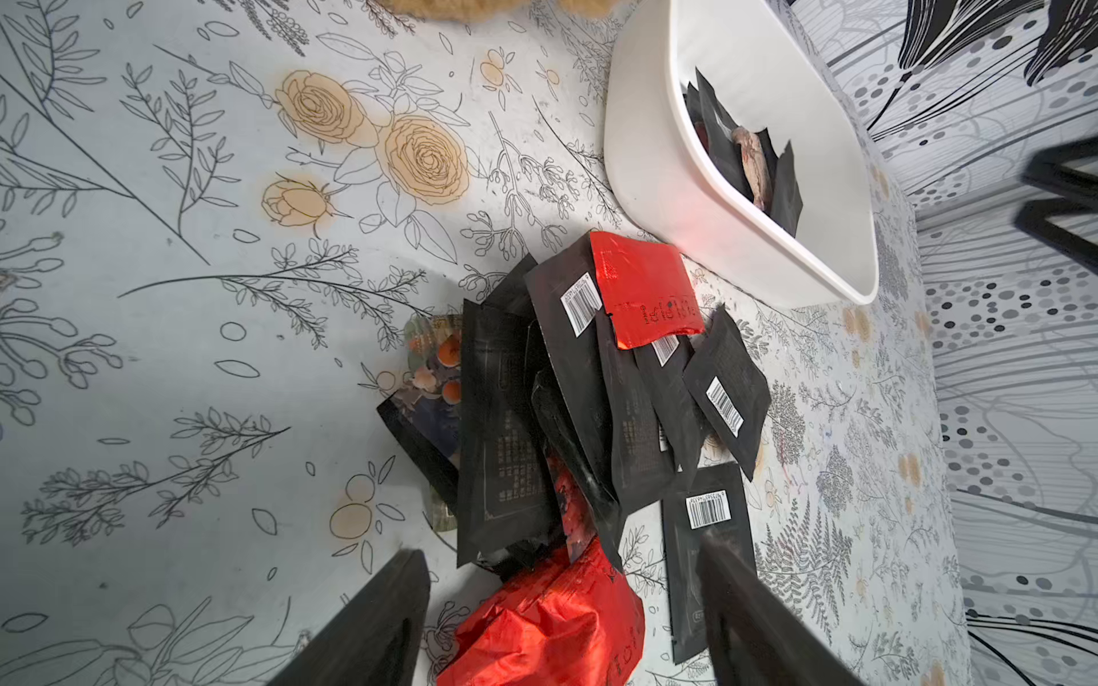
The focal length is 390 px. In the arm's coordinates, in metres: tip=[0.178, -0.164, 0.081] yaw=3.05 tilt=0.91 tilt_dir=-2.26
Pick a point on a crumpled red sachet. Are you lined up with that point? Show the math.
Crumpled red sachet: pixel (552, 625)
Going straight down, the gripper lands at: (485, 536)
Error right in the picture ≈ 0.030 m
Error up in the picture ≈ -0.032 m
Picture right, in the arm's axes = (cos(yaw), sin(yaw)) = (cos(3.05), sin(3.05)) = (-0.996, 0.091)
Picture up, in the arm's axes = (-sin(yaw), cos(yaw)) = (-0.091, -0.996)
Move = error right * picture right + error up * picture up = 0.030 * (-0.996, 0.091) + (-0.032) * (-0.091, -0.996) = (-0.027, 0.035) m
New position = tip + move = (0.178, -0.164) + (-0.027, 0.035) = (0.151, -0.129) m
Distance to move = sqrt((-0.027)^2 + 0.035^2) = 0.044 m
Lined up (within 0.02 m)? 0.044 >= 0.02, so no
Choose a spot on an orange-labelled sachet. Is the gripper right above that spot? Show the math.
Orange-labelled sachet: pixel (436, 357)
Going straight down, the gripper lands at: (485, 536)
Error right in the picture ≈ -0.017 m
Error up in the picture ≈ 0.055 m
Picture right, in the arm's axes = (cos(yaw), sin(yaw)) = (cos(3.05), sin(3.05)) = (-0.996, 0.091)
Picture up, in the arm's axes = (-sin(yaw), cos(yaw)) = (-0.091, -0.996)
Move = error right * picture right + error up * picture up = -0.017 * (-0.996, 0.091) + 0.055 * (-0.091, -0.996) = (0.012, -0.056) m
New position = tip + move = (0.178, -0.164) + (0.012, -0.056) = (0.190, -0.220) m
Distance to move = sqrt(0.012^2 + (-0.056)^2) = 0.057 m
Lined up (within 0.02 m)? 0.057 >= 0.02, so no
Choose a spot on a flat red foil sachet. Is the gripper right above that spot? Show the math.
Flat red foil sachet: pixel (644, 290)
Going straight down, the gripper lands at: (485, 536)
Error right in the picture ≈ 0.080 m
Error up in the picture ≈ 0.097 m
Picture right, in the arm's axes = (cos(yaw), sin(yaw)) = (cos(3.05), sin(3.05)) = (-0.996, 0.091)
Picture up, in the arm's axes = (-sin(yaw), cos(yaw)) = (-0.091, -0.996)
Move = error right * picture right + error up * picture up = 0.080 * (-0.996, 0.091) + 0.097 * (-0.091, -0.996) = (-0.089, -0.089) m
New position = tip + move = (0.178, -0.164) + (-0.089, -0.089) = (0.089, -0.253) m
Distance to move = sqrt((-0.089)^2 + (-0.089)^2) = 0.126 m
Lined up (within 0.02 m)? 0.126 >= 0.02, so no
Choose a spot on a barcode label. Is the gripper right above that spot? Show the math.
Barcode label: pixel (706, 522)
Going straight down, the gripper lands at: (485, 536)
Error right in the picture ≈ 0.158 m
Error up in the picture ≈ -0.015 m (measured in the arm's xy plane; from this camera angle, the point appears above the landing spot)
Picture right, in the arm's axes = (cos(yaw), sin(yaw)) = (cos(3.05), sin(3.05)) = (-0.996, 0.091)
Picture up, in the arm's axes = (-sin(yaw), cos(yaw)) = (-0.091, -0.996)
Move = error right * picture right + error up * picture up = 0.158 * (-0.996, 0.091) + (-0.015) * (-0.091, -0.996) = (-0.156, 0.029) m
New position = tip + move = (0.178, -0.164) + (-0.156, 0.029) = (0.022, -0.135) m
Distance to move = sqrt((-0.156)^2 + 0.029^2) = 0.159 m
Lined up (within 0.02 m)? 0.159 >= 0.02, so no
